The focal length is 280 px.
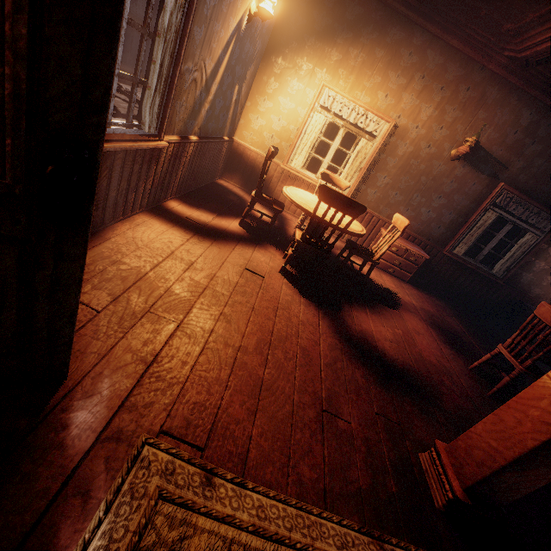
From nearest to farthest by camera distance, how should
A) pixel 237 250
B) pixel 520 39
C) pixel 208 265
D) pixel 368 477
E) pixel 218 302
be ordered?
1. pixel 368 477
2. pixel 218 302
3. pixel 208 265
4. pixel 237 250
5. pixel 520 39

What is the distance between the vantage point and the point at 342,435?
1929 mm

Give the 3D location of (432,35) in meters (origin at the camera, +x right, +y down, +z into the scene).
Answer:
(2.61, -3.98, 4.58)

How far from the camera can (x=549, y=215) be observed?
217 inches

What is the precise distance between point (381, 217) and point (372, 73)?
8.60 feet

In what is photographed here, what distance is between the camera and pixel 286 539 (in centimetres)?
128

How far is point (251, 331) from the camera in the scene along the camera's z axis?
2393 mm

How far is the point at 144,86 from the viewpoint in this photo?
8.33 feet

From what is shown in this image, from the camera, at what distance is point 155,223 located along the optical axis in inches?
124

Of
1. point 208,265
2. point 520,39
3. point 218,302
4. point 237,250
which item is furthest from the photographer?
point 520,39

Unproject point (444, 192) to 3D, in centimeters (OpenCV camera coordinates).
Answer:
(344, -169, 560)

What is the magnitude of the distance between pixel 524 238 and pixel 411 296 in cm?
295

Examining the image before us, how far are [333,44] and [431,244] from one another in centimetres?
432

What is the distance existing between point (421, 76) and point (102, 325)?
20.1 ft

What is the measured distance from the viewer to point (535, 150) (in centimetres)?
511

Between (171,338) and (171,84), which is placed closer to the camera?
(171,338)

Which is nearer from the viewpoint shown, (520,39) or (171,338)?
(171,338)

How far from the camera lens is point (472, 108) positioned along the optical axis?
4945 mm

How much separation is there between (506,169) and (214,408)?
6661mm

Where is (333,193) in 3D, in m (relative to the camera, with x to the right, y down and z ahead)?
(0.63, -0.89, 3.00)

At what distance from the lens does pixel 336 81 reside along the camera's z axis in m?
5.01

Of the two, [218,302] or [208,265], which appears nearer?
[218,302]

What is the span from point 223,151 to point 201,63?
87.7 inches
